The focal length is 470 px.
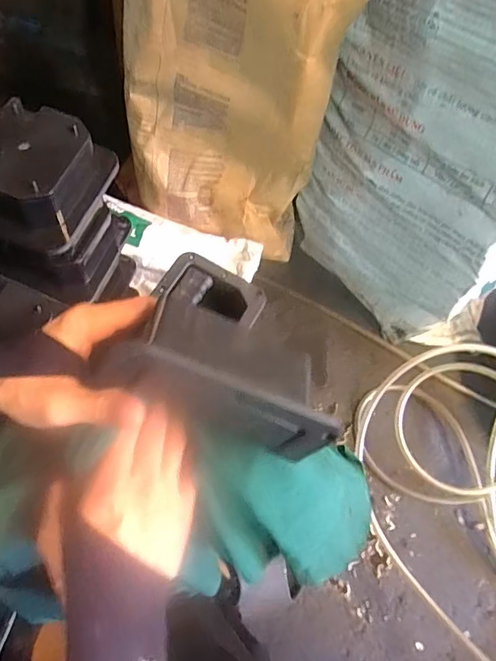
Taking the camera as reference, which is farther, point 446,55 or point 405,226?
point 405,226

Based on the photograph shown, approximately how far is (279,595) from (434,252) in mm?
576

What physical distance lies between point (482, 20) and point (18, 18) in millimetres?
1059

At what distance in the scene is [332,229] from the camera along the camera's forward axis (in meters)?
0.926

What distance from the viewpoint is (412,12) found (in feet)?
1.917

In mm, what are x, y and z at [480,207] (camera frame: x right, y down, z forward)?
(309, -170, 674)

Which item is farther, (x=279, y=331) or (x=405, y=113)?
(x=279, y=331)

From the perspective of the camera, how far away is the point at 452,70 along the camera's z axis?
59.5cm

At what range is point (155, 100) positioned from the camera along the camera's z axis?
2.461 feet

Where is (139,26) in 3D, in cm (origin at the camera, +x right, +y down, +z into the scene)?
(-17.1, -47.3, 68.9)

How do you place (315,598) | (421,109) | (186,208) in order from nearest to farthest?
(421,109) → (315,598) → (186,208)

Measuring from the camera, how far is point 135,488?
0.966 feet

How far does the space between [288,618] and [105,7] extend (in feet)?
4.172

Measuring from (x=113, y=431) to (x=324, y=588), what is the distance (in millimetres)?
627

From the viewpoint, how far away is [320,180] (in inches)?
34.19

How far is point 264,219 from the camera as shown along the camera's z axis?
91.3 cm

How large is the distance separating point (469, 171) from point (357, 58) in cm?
22.3

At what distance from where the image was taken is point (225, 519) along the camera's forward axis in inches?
14.32

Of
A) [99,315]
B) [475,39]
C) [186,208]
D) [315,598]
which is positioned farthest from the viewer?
[186,208]

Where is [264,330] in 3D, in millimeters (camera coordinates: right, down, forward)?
(26, -4, 977)

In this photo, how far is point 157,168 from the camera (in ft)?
2.703

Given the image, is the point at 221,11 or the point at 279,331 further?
the point at 279,331

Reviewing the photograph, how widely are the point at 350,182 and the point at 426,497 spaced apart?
54.6cm
